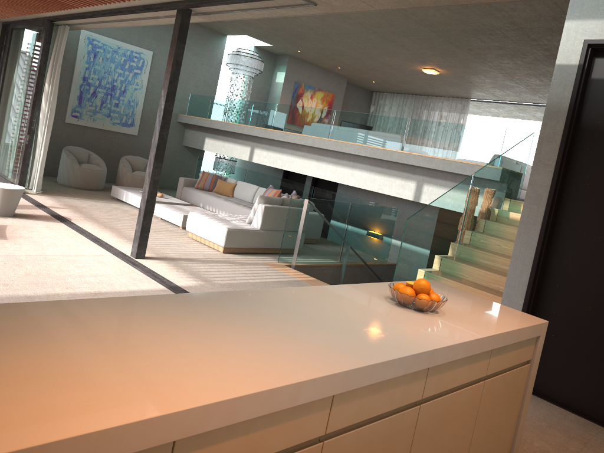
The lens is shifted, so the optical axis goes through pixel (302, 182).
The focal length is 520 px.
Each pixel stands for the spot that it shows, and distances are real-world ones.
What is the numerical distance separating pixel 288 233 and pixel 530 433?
14.4 ft

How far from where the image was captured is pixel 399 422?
6.83 ft

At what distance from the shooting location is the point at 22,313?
65.0 inches

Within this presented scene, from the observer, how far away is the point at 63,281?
484 centimetres

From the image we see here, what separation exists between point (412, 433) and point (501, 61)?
9.98 meters

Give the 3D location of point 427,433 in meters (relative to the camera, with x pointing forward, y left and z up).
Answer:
(2.28, -0.55, -1.09)

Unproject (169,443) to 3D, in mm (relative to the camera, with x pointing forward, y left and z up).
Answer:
(1289, 328, -644)

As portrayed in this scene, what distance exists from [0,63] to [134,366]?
1082 cm

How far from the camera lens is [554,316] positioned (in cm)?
439

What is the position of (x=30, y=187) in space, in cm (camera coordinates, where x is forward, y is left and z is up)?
(923, 480, -8)

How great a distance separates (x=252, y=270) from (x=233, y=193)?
182 inches

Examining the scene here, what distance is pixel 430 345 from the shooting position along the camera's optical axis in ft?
7.12

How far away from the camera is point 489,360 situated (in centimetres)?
262

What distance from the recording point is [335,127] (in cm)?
985

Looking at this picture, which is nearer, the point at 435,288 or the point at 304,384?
the point at 304,384

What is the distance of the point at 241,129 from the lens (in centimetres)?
1149

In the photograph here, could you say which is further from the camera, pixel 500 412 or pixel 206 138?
pixel 206 138

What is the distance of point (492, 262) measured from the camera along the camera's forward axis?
20.6 feet

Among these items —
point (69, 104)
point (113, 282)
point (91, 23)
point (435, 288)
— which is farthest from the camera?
point (69, 104)

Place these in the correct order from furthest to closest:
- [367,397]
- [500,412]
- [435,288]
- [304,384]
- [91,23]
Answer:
[91,23] → [435,288] → [500,412] → [367,397] → [304,384]

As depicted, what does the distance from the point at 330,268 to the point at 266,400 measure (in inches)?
264

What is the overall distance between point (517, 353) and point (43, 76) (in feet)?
29.1

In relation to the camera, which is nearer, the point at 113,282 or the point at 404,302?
the point at 404,302
